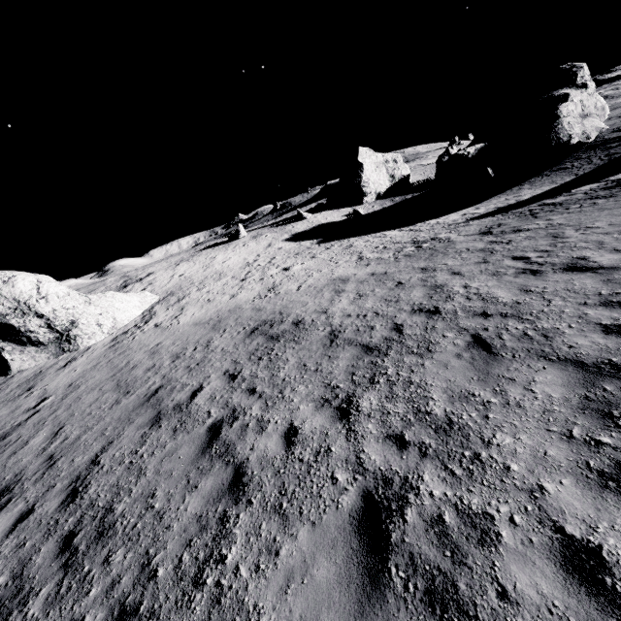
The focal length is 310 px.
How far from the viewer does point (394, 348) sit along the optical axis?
7305mm

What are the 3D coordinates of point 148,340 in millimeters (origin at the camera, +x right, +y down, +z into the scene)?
(-7902, 1448, 15188)

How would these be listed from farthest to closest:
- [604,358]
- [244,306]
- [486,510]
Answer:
[244,306], [604,358], [486,510]

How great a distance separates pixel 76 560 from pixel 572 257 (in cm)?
1266

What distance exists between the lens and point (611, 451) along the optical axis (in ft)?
11.4

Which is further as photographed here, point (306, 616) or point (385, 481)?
point (385, 481)

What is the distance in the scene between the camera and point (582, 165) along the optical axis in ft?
80.9

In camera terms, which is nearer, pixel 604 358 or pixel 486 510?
pixel 486 510

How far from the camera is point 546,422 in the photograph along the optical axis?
4.10 metres

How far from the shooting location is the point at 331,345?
28.3 ft

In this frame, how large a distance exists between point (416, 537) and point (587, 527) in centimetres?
159

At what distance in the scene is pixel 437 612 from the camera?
9.15 feet

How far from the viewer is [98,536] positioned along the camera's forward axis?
204 inches

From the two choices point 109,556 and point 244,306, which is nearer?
point 109,556

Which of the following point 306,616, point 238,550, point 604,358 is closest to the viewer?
point 306,616

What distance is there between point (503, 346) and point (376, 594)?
15.2 feet

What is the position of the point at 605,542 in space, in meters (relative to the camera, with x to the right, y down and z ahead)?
(2.64, 2.08, 2.78)

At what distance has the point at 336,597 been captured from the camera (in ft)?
10.4

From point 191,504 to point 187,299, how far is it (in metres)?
17.3

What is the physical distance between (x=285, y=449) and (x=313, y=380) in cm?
205

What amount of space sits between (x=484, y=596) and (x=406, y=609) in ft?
2.34

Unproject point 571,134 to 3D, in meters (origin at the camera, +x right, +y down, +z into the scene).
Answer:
(22.93, -15.50, 27.33)

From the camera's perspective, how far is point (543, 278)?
791 centimetres
